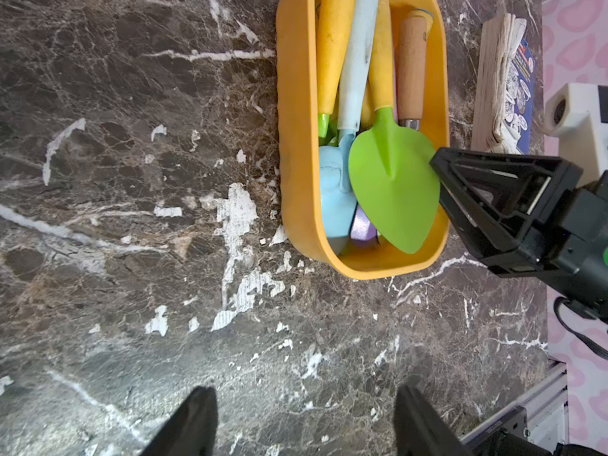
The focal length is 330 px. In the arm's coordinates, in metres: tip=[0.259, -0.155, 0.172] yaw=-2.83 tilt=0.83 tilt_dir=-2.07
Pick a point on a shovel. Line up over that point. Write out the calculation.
Shovel: at (337, 198)
Spot straight below the gripper: (155, 310)
Error right in the image ≈ 0.123 m
Error up in the image ≈ 0.074 m
Image right, in the arm's axes = (cos(yaw), sin(yaw)) = (cos(-2.83), sin(-2.83)) = (-0.952, -0.307)
Image up, in the arm's axes = (-sin(yaw), cos(yaw)) = (0.307, -0.952)
Move = error right * image right + error up * image up = 0.123 * (-0.952, -0.307) + 0.074 * (0.307, -0.952) = (-0.094, -0.108) m
New position = tip + move = (0.259, -0.155) + (-0.094, -0.108) = (0.165, -0.263) m
Distance to move = sqrt((-0.094)^2 + (-0.108)^2) = 0.143 m
Lined up already (within 0.02 m)? 0.143 >= 0.02, so no
